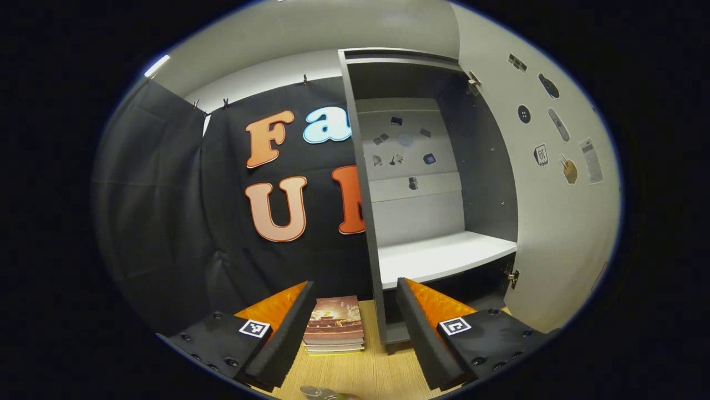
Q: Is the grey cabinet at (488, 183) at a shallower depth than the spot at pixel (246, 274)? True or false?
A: true
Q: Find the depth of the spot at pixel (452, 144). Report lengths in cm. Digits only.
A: 57.2
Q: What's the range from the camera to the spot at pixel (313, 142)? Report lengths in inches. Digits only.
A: 31.2
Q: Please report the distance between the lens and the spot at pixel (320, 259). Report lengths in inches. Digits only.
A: 30.2
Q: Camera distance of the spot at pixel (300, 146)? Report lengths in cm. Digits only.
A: 78.9
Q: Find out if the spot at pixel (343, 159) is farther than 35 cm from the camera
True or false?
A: true
